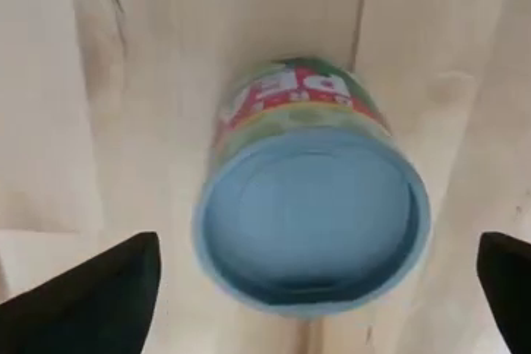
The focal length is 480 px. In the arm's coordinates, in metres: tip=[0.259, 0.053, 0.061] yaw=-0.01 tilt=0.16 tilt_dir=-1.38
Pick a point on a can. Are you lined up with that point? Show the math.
Can: pixel (312, 218)
Where the gripper would land: (318, 199)
Offset right in the picture ≈ -0.001 m
Offset up in the picture ≈ -0.007 m
Picture right, in the arm's axes = (cos(yaw), sin(yaw)) = (cos(-0.01), sin(-0.01)) = (1.000, -0.010)
Picture up, in the arm's axes = (-sin(yaw), cos(yaw)) = (0.010, 1.000)
Move = offset right × picture right + offset up × picture up = -0.001 × (1.000, -0.010) + (-0.007) × (0.010, 1.000) = (-0.001, -0.007) m
Goal = tip + move = (0.259, 0.053) + (-0.001, -0.007) = (0.258, 0.046) m
Distance to move = √((-0.001)² + (-0.007)²) = 0.007 m
Lined up (within 0.02 m)? 0.007 < 0.02, so yes
